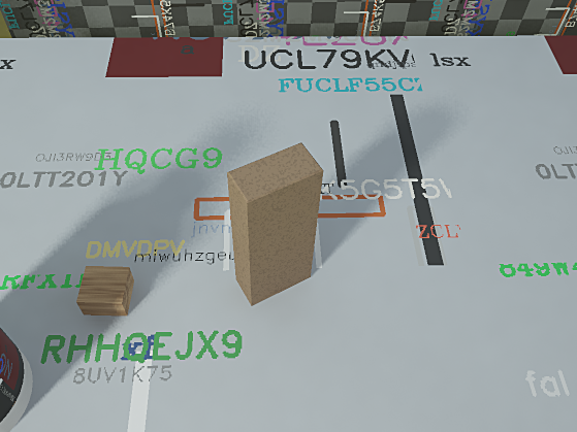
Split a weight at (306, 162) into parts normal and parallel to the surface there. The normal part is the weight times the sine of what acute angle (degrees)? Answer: 90°
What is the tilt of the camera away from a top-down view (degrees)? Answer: 35°
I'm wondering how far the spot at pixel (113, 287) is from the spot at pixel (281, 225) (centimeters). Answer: 11.6 cm
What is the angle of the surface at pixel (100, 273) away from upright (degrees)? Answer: 90°
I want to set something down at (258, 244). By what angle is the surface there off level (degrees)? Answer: 90°
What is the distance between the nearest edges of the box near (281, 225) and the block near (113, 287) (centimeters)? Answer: 6.5 cm
